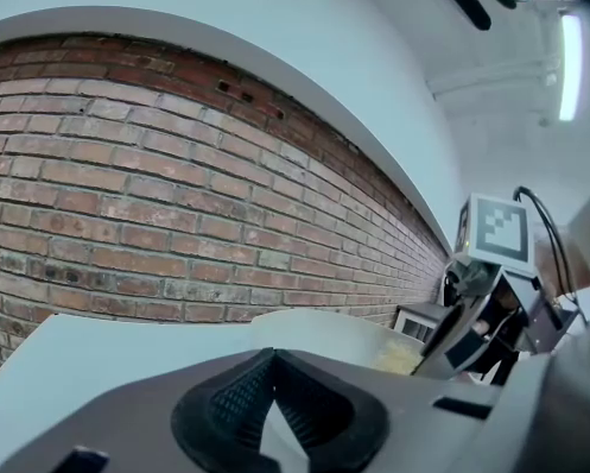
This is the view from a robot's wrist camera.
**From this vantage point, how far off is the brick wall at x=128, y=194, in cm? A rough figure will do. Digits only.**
32

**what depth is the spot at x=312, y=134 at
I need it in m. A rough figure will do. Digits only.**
0.65

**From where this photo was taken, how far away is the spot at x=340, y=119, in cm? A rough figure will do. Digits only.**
61

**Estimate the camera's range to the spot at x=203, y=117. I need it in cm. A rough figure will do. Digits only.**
42

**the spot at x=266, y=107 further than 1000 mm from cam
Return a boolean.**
False

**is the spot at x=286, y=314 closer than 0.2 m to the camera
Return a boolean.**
False

